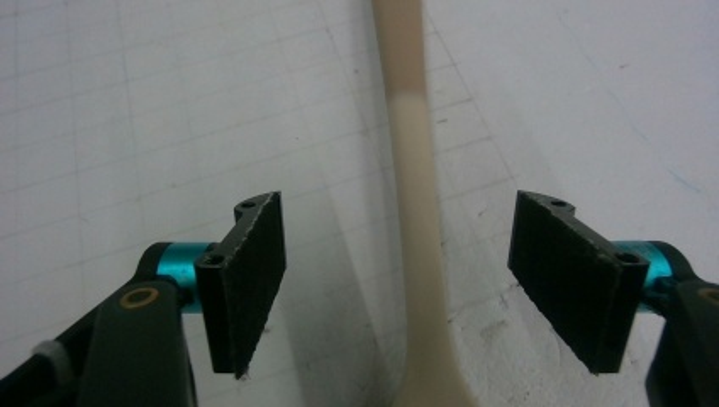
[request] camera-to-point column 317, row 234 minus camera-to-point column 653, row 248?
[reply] about 65 mm
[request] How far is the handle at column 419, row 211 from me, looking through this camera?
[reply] about 140 mm
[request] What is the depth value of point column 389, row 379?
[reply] about 122 mm
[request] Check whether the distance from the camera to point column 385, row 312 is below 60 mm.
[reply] no
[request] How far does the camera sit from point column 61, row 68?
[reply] about 167 mm
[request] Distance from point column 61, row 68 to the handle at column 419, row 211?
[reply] about 173 mm
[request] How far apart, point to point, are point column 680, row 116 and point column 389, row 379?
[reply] about 161 mm
